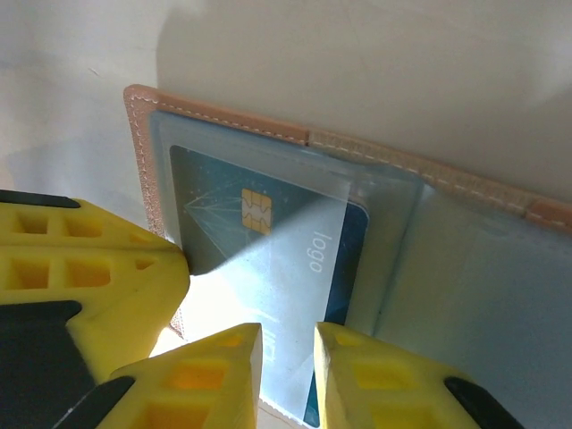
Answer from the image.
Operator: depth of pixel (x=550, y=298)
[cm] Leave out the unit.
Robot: 6.3
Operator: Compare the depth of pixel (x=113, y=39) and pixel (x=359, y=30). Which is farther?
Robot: pixel (x=113, y=39)
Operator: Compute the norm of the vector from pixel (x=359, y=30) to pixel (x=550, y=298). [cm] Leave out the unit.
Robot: 6.0
